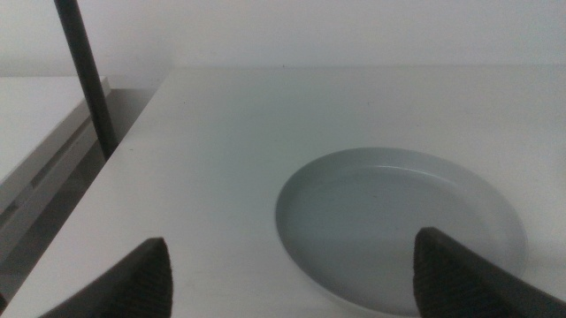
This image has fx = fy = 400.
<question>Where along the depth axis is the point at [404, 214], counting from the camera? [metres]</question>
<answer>about 0.333 metres</answer>
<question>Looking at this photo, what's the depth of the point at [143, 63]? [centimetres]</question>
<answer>about 61.3 centimetres</answer>
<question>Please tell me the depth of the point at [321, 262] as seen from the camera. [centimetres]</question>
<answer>about 29.3 centimetres</answer>
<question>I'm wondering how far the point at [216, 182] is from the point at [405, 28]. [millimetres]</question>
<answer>about 361 millimetres</answer>
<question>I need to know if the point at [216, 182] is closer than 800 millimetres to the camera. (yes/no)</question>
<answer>yes</answer>
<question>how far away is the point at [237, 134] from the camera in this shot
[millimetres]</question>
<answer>about 450 millimetres</answer>
